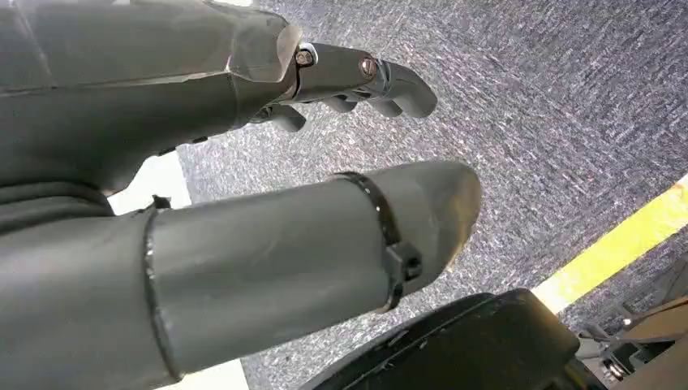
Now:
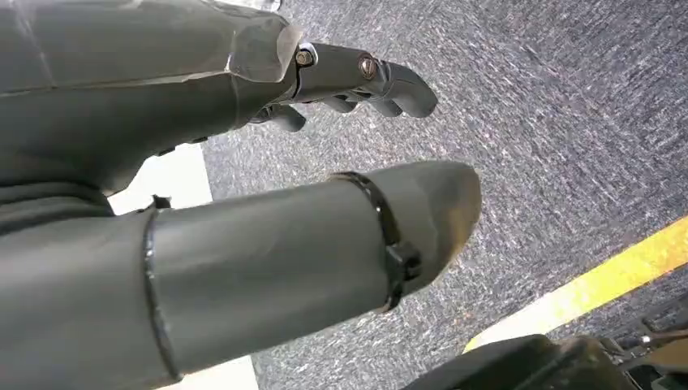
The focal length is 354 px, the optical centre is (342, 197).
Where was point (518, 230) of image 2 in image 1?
[499, 229]
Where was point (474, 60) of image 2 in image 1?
[442, 72]
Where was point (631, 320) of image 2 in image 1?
[613, 306]
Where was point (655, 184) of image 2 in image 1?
[619, 173]
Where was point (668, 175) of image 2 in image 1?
[629, 164]
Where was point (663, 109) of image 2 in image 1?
[618, 104]
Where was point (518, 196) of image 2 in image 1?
[496, 197]
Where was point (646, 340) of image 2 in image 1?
[627, 322]
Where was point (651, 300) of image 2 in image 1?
[629, 284]
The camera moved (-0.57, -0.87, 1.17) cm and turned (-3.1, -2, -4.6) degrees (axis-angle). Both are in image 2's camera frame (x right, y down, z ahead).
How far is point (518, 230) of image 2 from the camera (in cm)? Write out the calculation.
Same point in image 1: (499, 229)
Lens distortion: small
Corrected for the turn = (499, 229) rotated by (3.1, 2, 4.6) degrees = (511, 223)
Shift in x = 511 - 518 = -7 px, too small to triangulate
Estimated depth ≈ 54.1 cm
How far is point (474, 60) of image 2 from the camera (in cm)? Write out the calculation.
Same point in image 1: (442, 72)
Lens distortion: small
Corrected for the turn = (442, 72) rotated by (3.1, 2, 4.6) degrees = (469, 58)
Shift in x = 469 - 474 = -5 px, too small to triangulate
Estimated depth ≈ 62.2 cm
